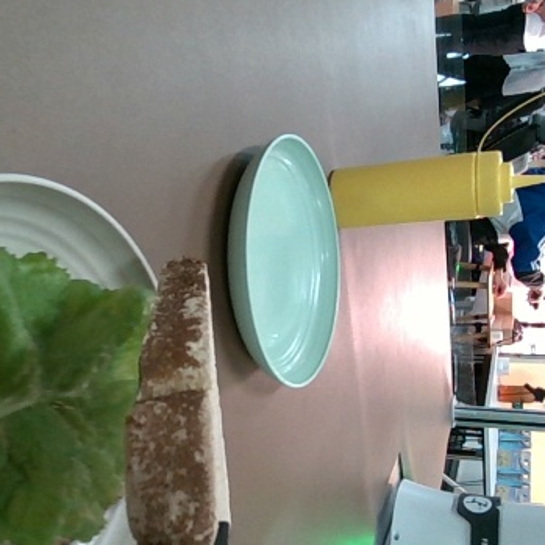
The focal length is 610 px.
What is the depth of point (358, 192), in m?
0.60
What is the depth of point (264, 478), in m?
0.50
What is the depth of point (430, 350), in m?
1.24
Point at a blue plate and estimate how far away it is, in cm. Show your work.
Location: (281, 228)
Edges: (284, 135), (284, 383)
Apparent size = 383 − 135 = 248 px
Real size ≈ 19.8 cm
Depth = focal length × real size / apparent size = 610 × 19.8 / 248 = 48.7 cm
